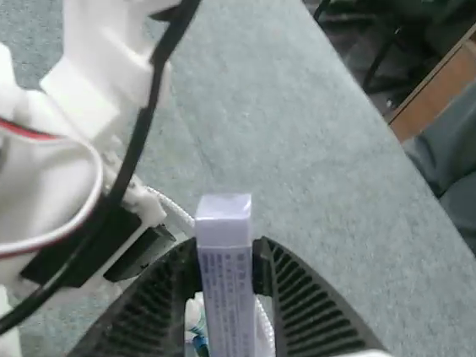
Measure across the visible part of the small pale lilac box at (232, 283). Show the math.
True size ~ 1.7 cm
Edge pixels: (201, 285), (251, 283)
Size in the image = sqrt((251 - 201)**2 + (285 - 283)**2) = 50 px
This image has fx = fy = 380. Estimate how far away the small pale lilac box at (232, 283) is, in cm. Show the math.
Distance from the camera = focal length * true size / size in the image = 380 * 1.7 / 50 = 12.9 cm
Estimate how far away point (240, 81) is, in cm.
50.2
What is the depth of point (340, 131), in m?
0.519
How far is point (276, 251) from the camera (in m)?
0.130
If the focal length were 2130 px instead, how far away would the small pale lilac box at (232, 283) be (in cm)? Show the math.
Distance from the camera = focal length * true size / size in the image = 2130 * 1.7 / 50 = 72.4 cm
